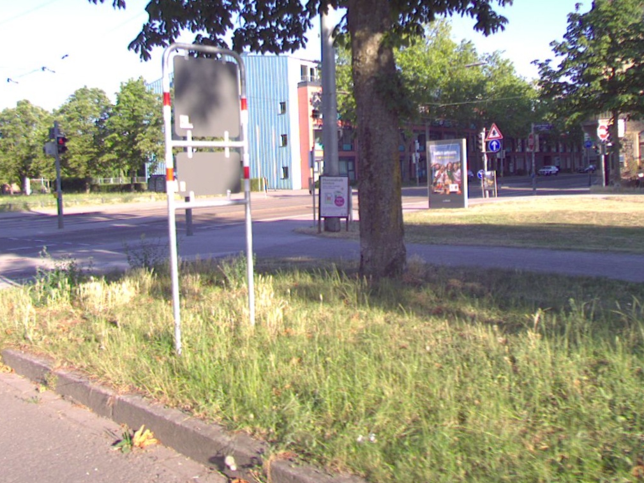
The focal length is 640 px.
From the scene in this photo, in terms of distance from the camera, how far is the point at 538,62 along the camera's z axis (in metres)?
30.1

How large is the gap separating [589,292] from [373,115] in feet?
9.20

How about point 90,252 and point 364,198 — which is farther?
point 90,252

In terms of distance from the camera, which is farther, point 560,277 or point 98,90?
point 98,90

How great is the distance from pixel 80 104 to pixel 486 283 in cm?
5967

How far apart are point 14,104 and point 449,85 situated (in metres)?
49.9

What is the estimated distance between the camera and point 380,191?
6561 millimetres

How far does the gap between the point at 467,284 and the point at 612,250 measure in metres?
3.91

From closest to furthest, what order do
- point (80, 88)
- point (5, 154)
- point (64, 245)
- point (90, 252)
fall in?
1. point (90, 252)
2. point (64, 245)
3. point (80, 88)
4. point (5, 154)

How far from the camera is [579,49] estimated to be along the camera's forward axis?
2725 cm

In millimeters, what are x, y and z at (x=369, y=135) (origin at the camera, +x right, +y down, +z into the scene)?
(497, -1073, 6528)

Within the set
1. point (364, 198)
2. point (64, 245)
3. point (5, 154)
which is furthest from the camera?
point (5, 154)

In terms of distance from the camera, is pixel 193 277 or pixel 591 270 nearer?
pixel 591 270

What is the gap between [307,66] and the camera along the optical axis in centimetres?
6524

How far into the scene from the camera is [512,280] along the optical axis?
24.3 ft

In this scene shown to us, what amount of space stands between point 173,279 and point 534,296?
14.7 ft

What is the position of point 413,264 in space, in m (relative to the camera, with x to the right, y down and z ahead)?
(0.99, 0.23, 6.87)

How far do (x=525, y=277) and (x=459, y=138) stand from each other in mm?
74413

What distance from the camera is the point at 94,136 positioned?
5996 centimetres

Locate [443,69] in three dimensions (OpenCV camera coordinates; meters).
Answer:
(11.72, -16.07, 59.99)

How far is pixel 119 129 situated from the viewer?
5608 cm

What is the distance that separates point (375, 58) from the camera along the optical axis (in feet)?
21.0

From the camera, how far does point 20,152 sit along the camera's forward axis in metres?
70.8
